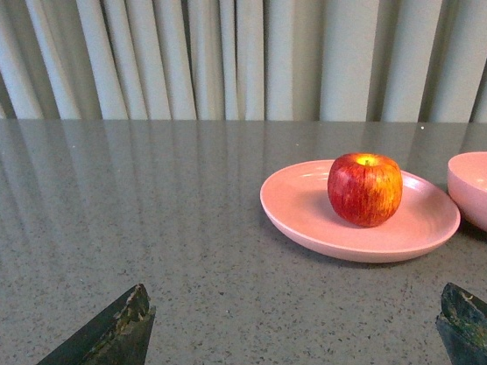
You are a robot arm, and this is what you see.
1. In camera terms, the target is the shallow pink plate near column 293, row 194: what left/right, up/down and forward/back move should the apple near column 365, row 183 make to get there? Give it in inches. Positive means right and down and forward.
(-2.2, 0.2, 3.4)
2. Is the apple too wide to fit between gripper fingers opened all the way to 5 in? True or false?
false
